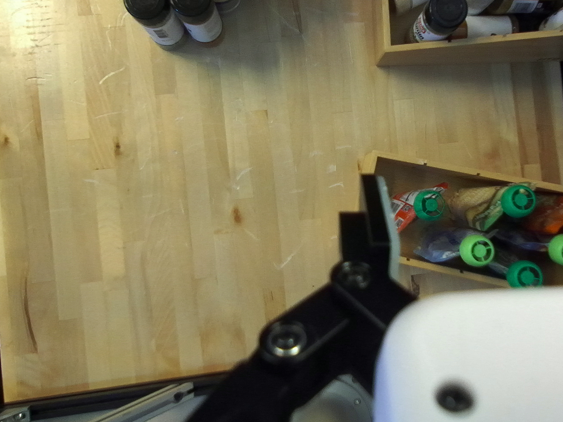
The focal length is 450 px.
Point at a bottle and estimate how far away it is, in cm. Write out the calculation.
Location: (144, 0)
Opposite edges: (141, 24), (169, 4)
Size in the image = sqrt((169 - 141)^2 + (24 - 4)^2) = 34 px
Real size ≈ 3.7 cm
Depth = focal length * real size / size in the image = 450 * 3.7 / 34 = 49.0 cm
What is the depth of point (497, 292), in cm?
9.3
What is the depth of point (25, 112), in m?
0.57
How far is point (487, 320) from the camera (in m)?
0.09
